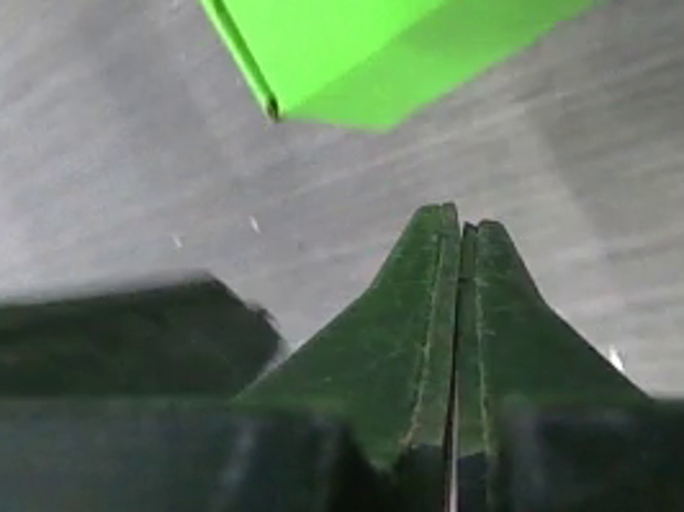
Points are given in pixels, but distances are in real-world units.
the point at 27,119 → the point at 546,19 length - 0.18 meters
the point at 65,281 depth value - 0.32 meters
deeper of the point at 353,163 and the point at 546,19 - The point at 353,163
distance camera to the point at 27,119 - 0.29 meters
